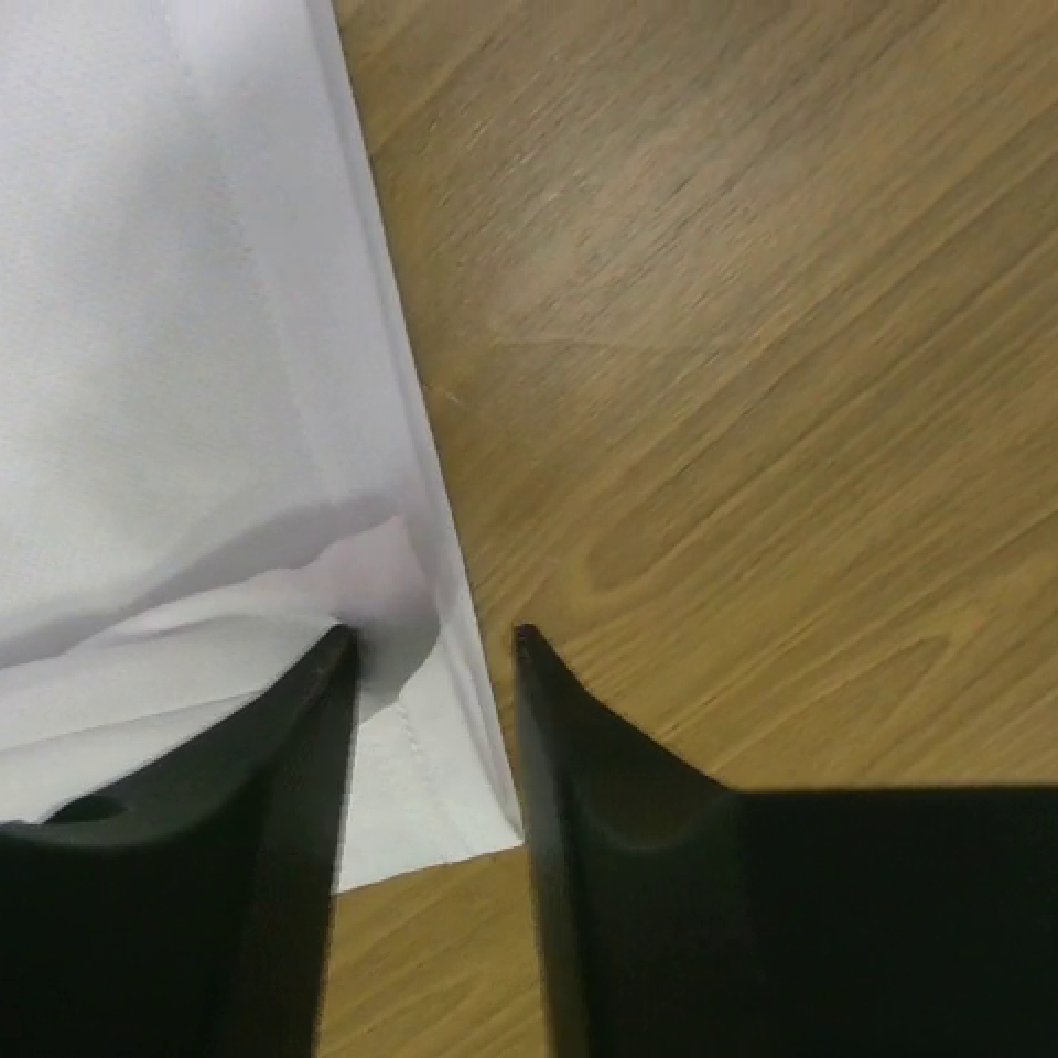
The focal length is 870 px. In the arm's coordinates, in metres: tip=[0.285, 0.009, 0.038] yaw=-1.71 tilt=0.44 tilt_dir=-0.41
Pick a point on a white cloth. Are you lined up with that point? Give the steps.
White cloth: at (87, 380)
Going straight down, the gripper lands at: (421, 588)
Error right in the picture ~ -0.054 m
Error up in the picture ~ 0.043 m
Picture right, in the arm's axes = (cos(yaw), sin(yaw)) = (cos(-1.71), sin(-1.71)) = (-0.139, -0.990)
Picture up, in the arm's axes = (-sin(yaw), cos(yaw)) = (0.990, -0.139)
Move = error right * picture right + error up * picture up = -0.054 * (-0.139, -0.990) + 0.043 * (0.990, -0.139) = (0.050, 0.047) m
New position = tip + move = (0.285, 0.009) + (0.050, 0.047) = (0.335, 0.056) m
Length of the move = sqrt(0.050**2 + 0.047**2) = 0.069 m
Lined up (within 0.02 m)? 0.069 >= 0.02, so no
